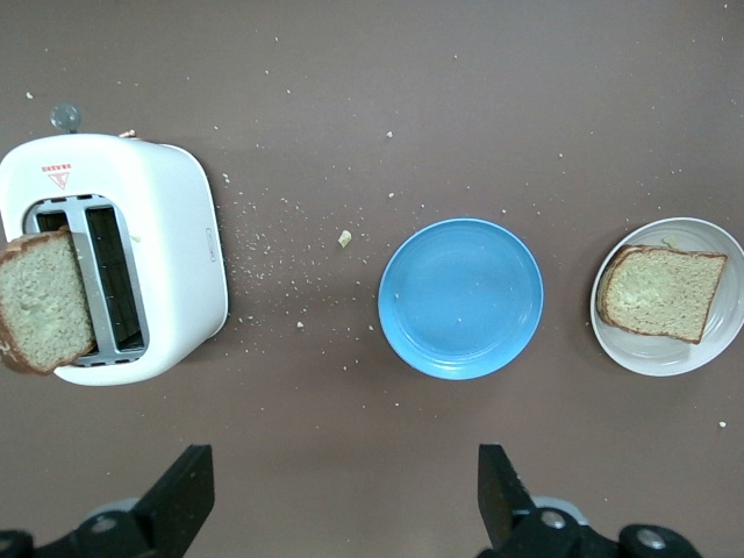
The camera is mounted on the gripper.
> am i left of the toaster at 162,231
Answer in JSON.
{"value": false}
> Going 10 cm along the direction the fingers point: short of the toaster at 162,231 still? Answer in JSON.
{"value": true}
